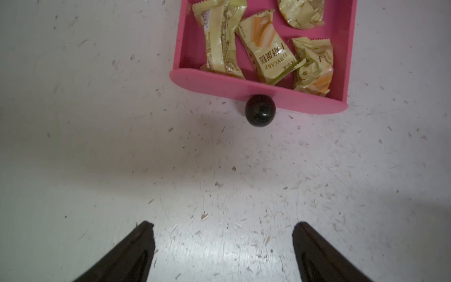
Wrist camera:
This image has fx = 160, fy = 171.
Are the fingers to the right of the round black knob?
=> nope
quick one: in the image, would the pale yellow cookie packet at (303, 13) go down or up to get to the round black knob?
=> down
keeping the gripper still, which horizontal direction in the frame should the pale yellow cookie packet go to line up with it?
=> left
